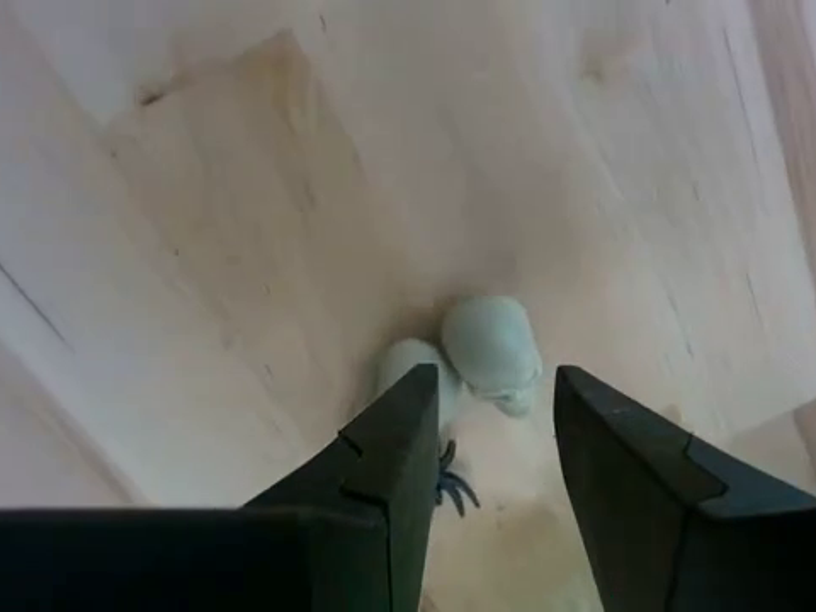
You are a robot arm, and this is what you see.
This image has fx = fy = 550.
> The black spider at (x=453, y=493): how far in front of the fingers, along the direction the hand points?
around 2.4 centimeters
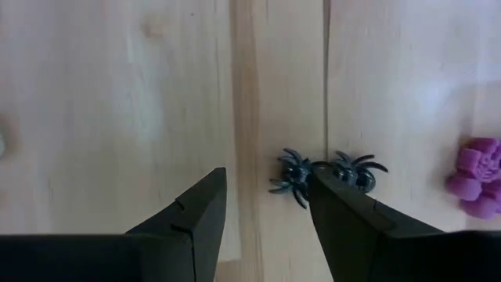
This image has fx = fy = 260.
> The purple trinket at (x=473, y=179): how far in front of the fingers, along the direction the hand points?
around 1.8 centimeters
